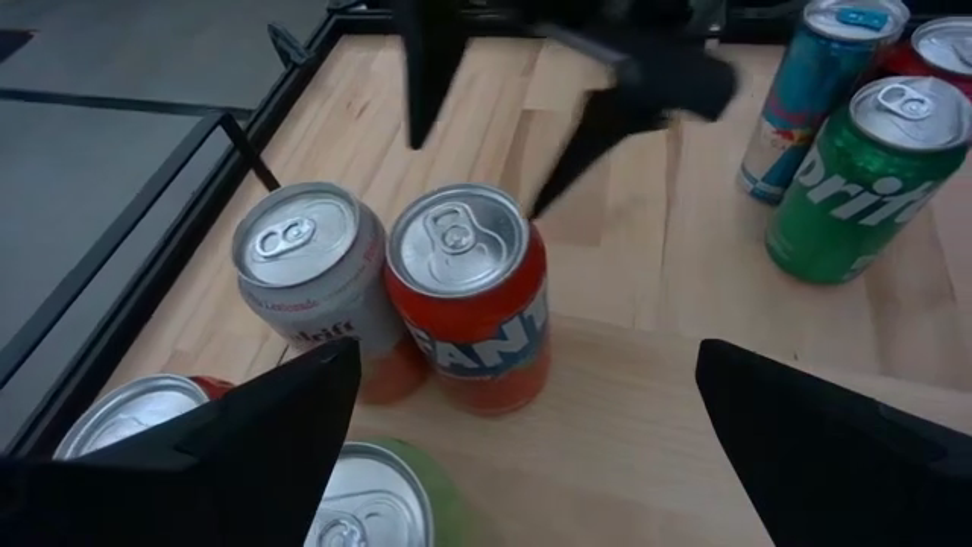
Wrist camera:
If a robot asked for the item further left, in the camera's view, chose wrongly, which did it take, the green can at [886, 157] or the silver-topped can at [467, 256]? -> The green can
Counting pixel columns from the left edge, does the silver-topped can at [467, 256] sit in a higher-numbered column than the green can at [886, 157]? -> No
